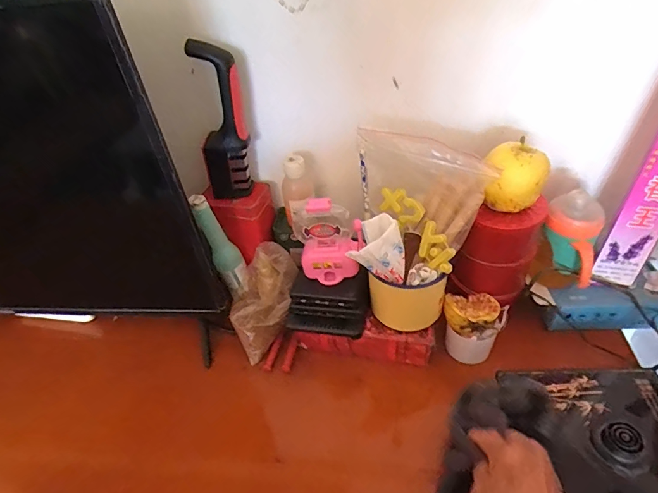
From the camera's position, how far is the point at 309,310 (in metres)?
0.56

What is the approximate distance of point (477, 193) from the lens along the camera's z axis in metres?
0.47

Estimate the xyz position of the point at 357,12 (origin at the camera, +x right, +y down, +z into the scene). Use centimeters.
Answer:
(3.4, -27.8, 49.9)

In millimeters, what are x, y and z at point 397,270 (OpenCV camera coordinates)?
(77, 28, 476)

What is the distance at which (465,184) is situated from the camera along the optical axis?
49.3cm

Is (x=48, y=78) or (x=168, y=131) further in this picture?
(x=168, y=131)

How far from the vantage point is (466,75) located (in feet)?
1.86

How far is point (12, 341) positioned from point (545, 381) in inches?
30.49

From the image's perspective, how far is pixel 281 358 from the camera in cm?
58.9

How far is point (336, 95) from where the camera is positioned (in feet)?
1.88

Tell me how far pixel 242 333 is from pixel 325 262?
0.522ft

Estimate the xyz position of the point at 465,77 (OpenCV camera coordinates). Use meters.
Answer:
(0.185, -0.229, 0.568)

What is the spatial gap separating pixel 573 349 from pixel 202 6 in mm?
664

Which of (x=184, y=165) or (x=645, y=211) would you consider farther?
(x=184, y=165)

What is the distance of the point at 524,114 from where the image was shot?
23.18 inches

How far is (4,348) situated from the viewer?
2.146 ft

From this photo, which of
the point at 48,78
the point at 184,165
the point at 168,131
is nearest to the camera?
the point at 48,78

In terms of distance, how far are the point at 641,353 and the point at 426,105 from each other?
1.597 feet

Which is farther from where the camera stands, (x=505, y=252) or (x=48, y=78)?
(x=505, y=252)

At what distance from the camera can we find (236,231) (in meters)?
0.60

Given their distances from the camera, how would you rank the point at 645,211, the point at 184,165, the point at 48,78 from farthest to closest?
the point at 184,165
the point at 645,211
the point at 48,78

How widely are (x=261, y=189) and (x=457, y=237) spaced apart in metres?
0.29

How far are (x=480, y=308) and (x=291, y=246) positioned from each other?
0.28 meters
